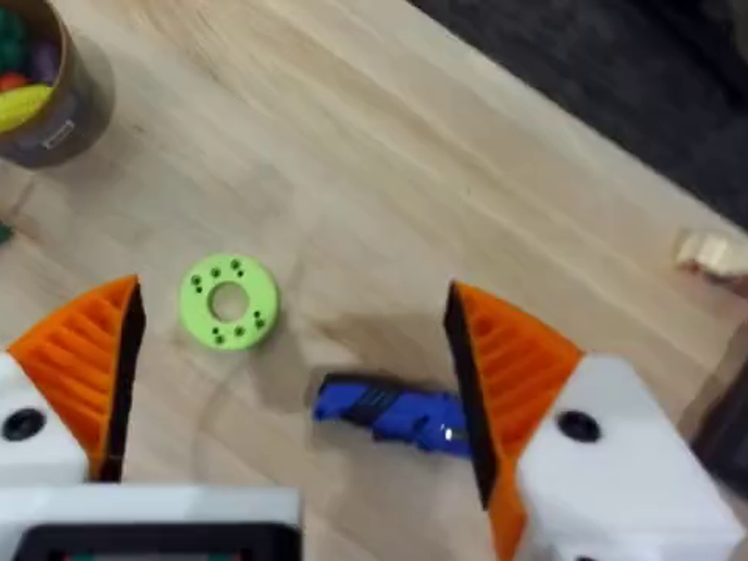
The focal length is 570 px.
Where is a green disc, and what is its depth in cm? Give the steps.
Location: (223, 270)
Edges: (179, 302), (278, 302)
Size in pixels = 278 - 179 = 99 px
Real size ~ 8.8 cm
Depth = focal length * real size / size in pixels = 570 * 8.8 / 99 = 50.7 cm
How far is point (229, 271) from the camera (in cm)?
51.1
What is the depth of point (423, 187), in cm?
54.0
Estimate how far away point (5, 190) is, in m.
0.540
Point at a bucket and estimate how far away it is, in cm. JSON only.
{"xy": [50, 137], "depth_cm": 49.2}
